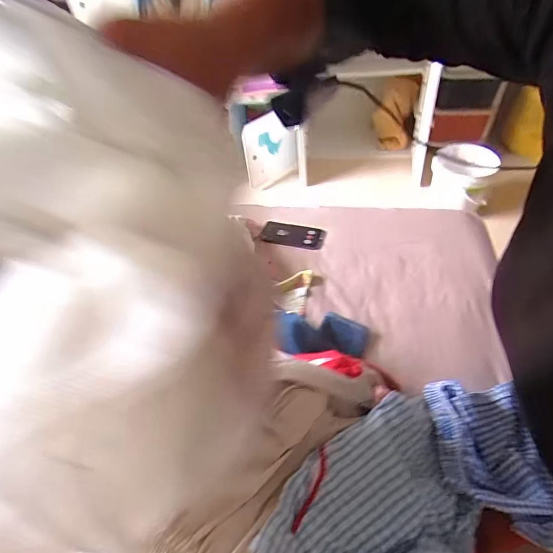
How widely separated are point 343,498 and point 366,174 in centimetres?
156.2

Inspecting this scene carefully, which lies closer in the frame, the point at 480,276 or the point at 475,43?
the point at 475,43

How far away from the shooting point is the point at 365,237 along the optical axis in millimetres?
961

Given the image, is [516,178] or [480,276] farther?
[516,178]

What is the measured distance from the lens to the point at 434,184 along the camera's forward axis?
1.666 meters

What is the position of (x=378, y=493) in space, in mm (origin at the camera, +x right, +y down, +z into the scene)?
(119, 252, 453)

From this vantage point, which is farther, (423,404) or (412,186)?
(412,186)

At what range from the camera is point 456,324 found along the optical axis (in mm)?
842

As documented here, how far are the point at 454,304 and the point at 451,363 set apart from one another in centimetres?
14.5

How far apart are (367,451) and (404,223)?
2.082ft

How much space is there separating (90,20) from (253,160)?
2.550ft

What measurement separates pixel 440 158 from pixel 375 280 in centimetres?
89.0

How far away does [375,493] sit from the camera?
45.2cm

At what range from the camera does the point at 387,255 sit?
919 millimetres

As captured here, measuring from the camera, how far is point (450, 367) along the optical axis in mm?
779

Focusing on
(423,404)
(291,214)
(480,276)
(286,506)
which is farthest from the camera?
(291,214)

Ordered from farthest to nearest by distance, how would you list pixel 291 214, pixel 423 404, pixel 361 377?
pixel 291 214 → pixel 423 404 → pixel 361 377

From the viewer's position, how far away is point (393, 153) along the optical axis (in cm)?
174.2

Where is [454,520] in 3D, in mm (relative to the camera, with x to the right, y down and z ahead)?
(226, 311, 494)

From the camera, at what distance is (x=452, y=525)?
0.490 m

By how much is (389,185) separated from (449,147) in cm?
32.4

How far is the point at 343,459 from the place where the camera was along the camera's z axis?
1.507 ft

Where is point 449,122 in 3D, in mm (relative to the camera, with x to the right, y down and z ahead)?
(703, -628, 1575)
